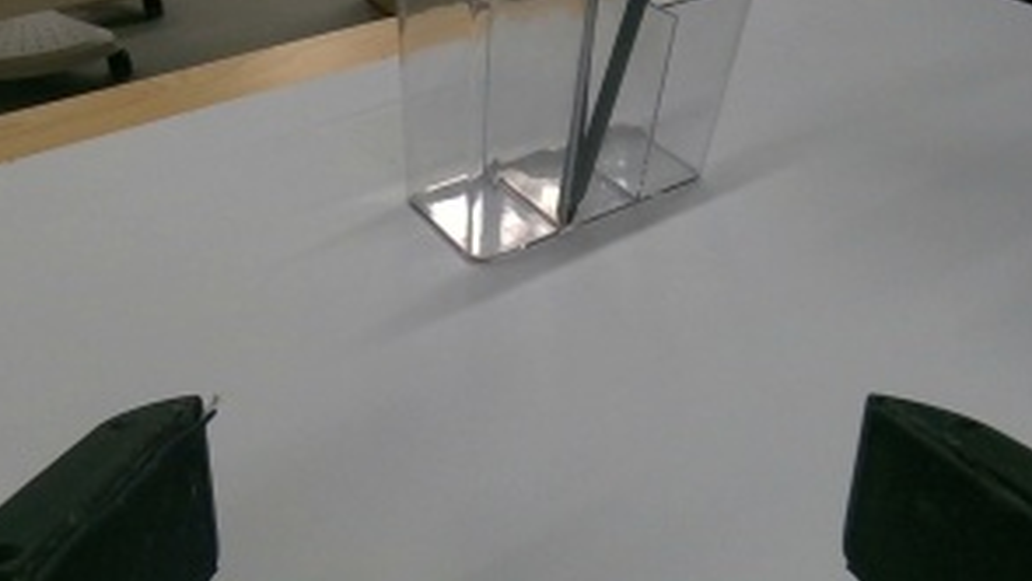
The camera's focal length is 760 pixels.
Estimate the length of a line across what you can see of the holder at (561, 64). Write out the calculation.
Actual size ≈ 13.1 cm
Opposite edges: (404, 113), (715, 113)
Apparent size = 715 - 404 = 311 px
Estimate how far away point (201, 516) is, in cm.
8.9
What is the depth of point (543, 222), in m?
0.303
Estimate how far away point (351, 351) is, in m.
0.268
